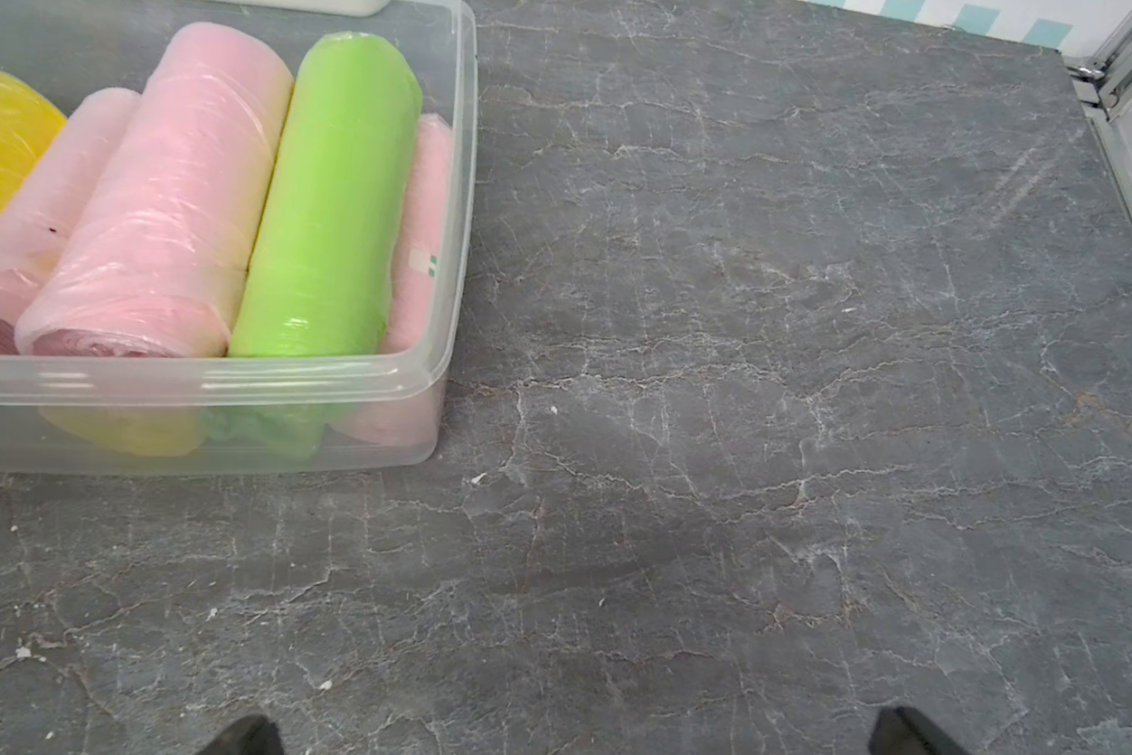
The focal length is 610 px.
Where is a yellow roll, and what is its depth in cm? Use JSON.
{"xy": [3, 124], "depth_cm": 27.0}
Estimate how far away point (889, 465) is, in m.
0.299
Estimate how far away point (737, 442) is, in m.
0.295
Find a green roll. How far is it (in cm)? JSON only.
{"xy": [316, 297], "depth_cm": 20.5}
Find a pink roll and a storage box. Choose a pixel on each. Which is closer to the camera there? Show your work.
Pink roll: at (142, 293), depth ≈ 19.1 cm
Storage box: at (81, 437), depth ≈ 22.0 cm
Depths: 19.1 < 22.0
Closer to the camera: pink roll
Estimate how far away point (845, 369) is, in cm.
32.1
